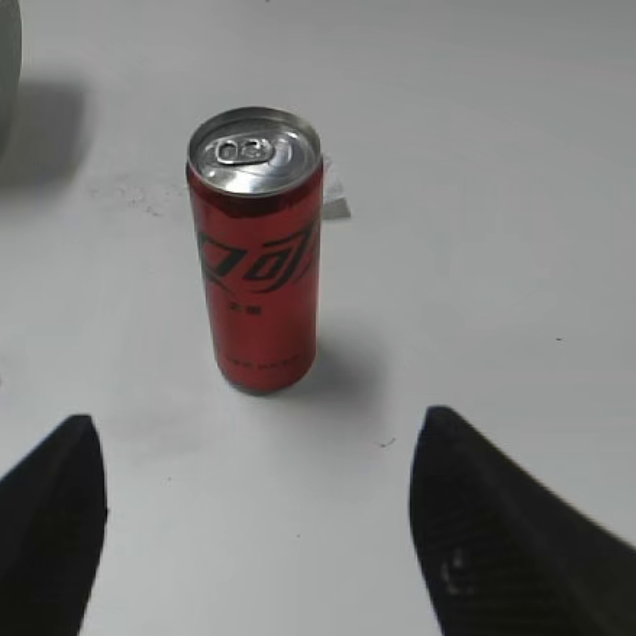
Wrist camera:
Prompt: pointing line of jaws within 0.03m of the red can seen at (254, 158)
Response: yes

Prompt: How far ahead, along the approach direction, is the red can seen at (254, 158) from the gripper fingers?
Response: 18.3cm

